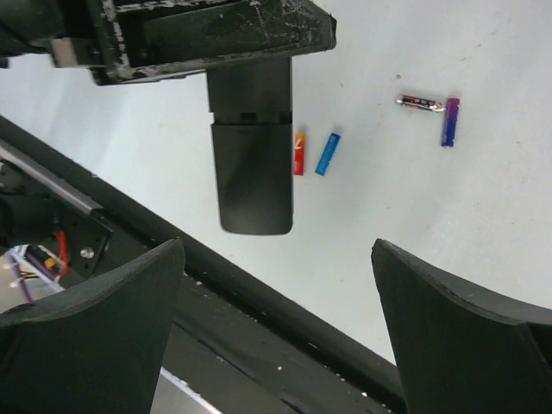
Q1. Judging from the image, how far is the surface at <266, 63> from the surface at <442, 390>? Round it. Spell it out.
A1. Thirteen centimetres.

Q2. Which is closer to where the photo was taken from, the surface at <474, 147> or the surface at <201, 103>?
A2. The surface at <474, 147>.

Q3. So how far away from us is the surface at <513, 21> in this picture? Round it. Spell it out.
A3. Twenty-nine centimetres.

